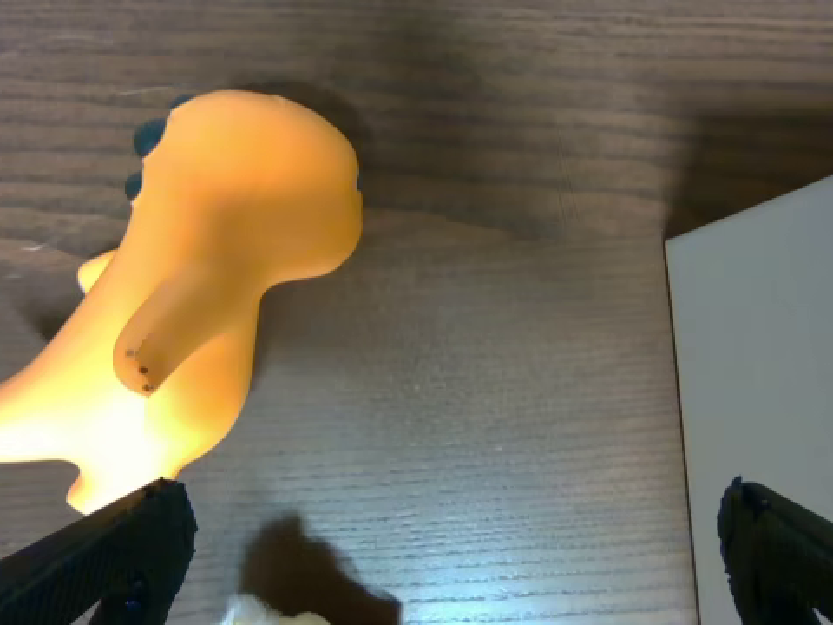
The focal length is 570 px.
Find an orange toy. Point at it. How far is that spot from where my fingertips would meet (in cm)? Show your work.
Where the fingertips would meet: pixel (445, 512), depth ≈ 9.5 cm
Orange toy: pixel (120, 405), depth ≈ 15.5 cm
Ahead = object depth − fingertip depth = 15.5 − 9.5 = 6.0 cm
Right of the fingertips ≈ -9.0 cm
Down from the fingertips ≈ -0.8 cm
Distance = √(ahead² + right² + down²) = √(6.0² + (-9.0)² + (-0.8)²) = 10.8 cm
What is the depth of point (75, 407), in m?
0.155
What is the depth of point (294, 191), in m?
0.167
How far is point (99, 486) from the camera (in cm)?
15.8
